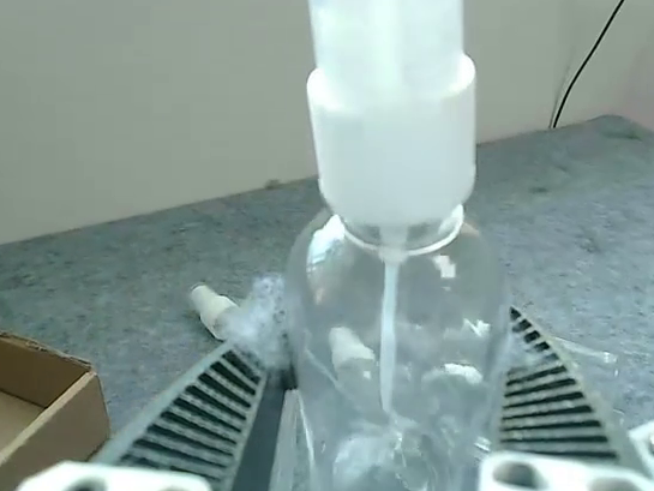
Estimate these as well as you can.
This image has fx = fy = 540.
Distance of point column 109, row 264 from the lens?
405 millimetres
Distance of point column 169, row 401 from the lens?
94 millimetres
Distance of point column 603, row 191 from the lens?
512 millimetres
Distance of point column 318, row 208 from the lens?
483 millimetres
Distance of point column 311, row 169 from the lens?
541 millimetres
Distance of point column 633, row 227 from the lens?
452 millimetres
